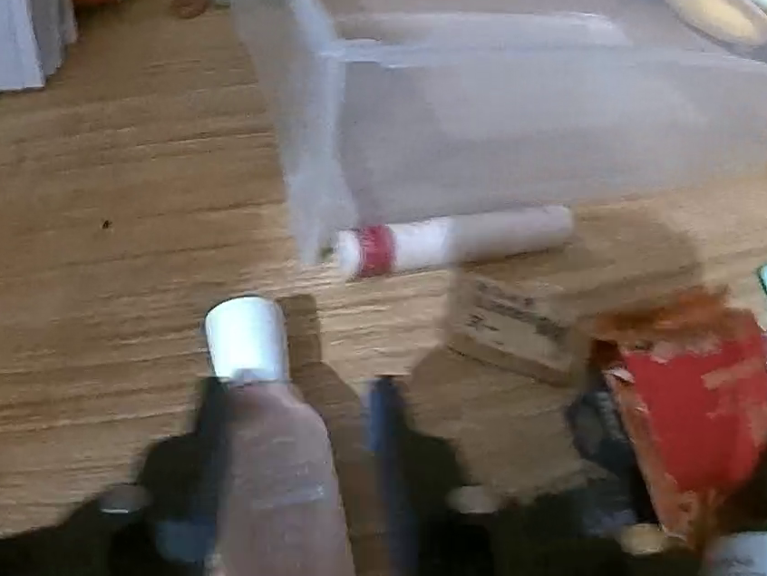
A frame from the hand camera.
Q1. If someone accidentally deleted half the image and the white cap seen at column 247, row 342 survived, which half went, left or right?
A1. right

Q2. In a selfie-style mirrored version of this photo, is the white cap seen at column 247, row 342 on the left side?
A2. no

